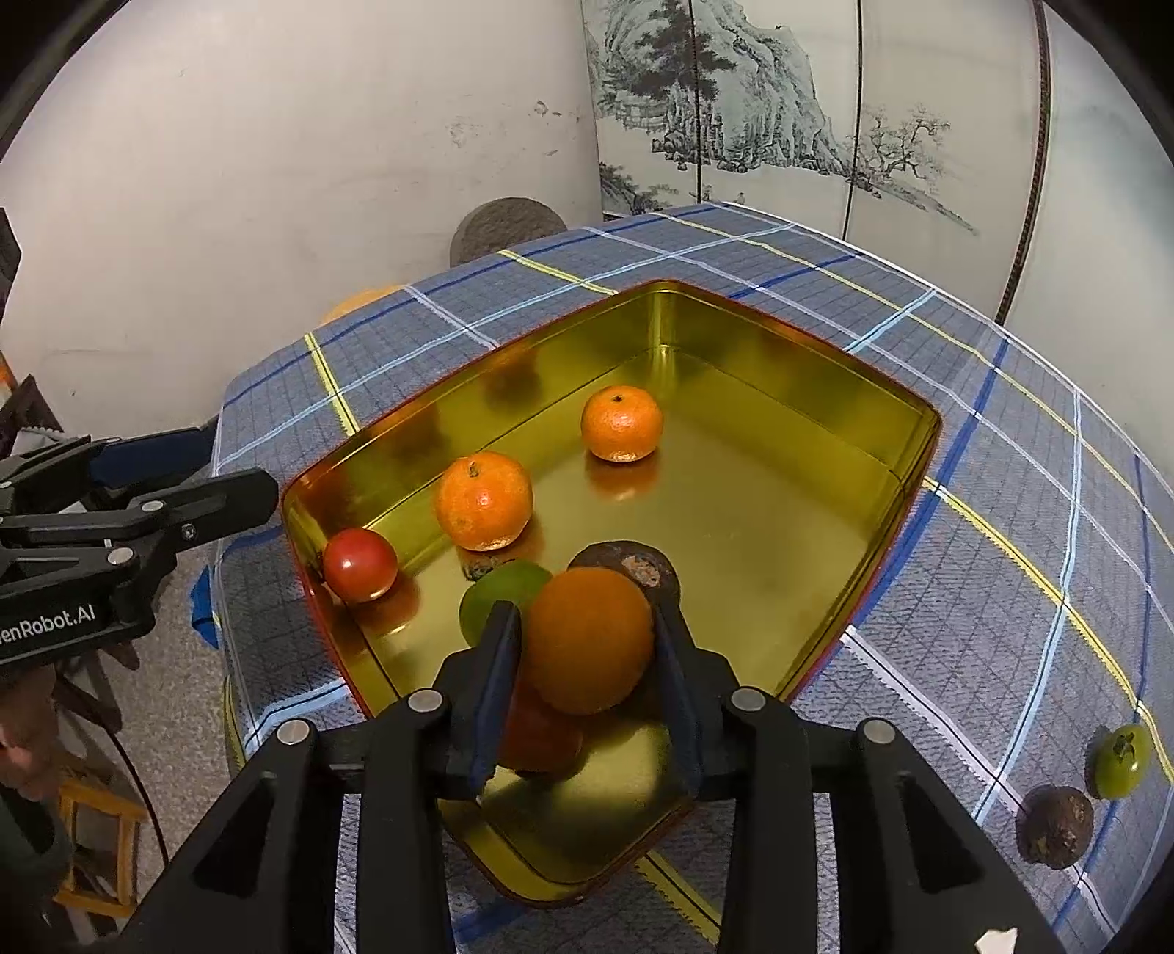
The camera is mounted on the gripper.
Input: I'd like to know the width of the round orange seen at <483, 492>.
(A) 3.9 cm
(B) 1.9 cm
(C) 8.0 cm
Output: (A)
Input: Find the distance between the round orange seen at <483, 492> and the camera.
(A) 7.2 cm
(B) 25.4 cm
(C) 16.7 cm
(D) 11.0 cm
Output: (C)
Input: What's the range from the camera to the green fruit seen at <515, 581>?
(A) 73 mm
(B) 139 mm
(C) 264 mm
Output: (B)
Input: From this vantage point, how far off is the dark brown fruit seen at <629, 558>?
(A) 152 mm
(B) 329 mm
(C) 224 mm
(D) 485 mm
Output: (A)
